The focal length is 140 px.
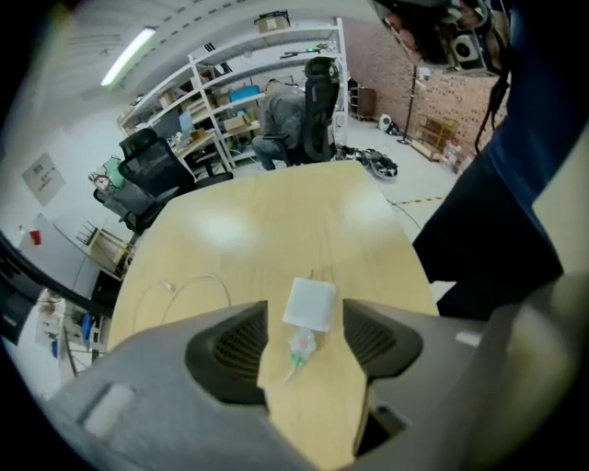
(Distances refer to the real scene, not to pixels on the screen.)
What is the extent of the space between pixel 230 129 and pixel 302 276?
2270 mm

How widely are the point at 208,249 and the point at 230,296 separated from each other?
0.10m

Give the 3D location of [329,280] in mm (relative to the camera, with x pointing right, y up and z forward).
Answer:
(33, -56, 160)

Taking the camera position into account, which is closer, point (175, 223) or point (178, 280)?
point (178, 280)

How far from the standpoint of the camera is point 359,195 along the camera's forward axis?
9.50 inches

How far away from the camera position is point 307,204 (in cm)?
24.3

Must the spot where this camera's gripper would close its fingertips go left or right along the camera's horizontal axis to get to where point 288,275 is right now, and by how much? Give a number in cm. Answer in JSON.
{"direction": "left", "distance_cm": 2.4}

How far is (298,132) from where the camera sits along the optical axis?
0.93 metres

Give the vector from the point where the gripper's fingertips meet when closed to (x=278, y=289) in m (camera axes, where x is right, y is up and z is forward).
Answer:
(-0.036, -0.015, 0.050)

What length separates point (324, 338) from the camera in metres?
0.12

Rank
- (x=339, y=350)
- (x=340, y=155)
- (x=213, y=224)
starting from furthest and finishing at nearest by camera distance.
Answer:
1. (x=340, y=155)
2. (x=213, y=224)
3. (x=339, y=350)

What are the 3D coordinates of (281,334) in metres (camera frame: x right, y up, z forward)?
(-0.022, -0.109, 0.129)

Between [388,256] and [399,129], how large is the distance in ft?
13.75

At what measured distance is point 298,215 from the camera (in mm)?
230

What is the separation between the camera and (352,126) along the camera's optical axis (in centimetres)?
310.4

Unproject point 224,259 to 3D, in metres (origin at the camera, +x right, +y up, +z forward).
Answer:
(-0.119, -0.041, 0.195)

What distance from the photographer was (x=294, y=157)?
3.564ft

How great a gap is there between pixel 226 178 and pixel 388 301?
4.162ft

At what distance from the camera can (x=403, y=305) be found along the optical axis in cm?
12.6

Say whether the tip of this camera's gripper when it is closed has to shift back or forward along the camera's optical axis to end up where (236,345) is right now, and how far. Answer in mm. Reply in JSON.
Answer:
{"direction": "back", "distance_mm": 52}

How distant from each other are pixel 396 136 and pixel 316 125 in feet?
9.85

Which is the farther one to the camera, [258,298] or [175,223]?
[175,223]

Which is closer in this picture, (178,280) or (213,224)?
(178,280)

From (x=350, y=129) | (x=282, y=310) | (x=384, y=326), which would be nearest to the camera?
(x=384, y=326)

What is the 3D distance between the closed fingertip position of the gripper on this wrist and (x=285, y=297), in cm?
5.6

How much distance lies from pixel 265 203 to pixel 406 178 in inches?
76.42

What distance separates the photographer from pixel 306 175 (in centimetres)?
30.2
